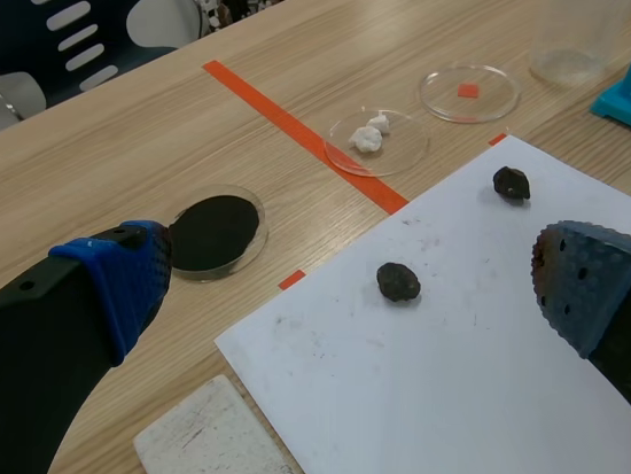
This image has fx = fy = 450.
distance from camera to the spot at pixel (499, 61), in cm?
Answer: 47.0 cm.
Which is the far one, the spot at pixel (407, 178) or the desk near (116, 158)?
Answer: The desk near (116, 158).
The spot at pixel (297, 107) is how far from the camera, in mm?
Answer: 463 mm.
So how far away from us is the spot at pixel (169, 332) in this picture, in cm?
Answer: 30.9 cm.
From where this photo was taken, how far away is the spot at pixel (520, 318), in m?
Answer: 0.282 m.
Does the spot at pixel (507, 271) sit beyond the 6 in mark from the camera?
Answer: Yes.
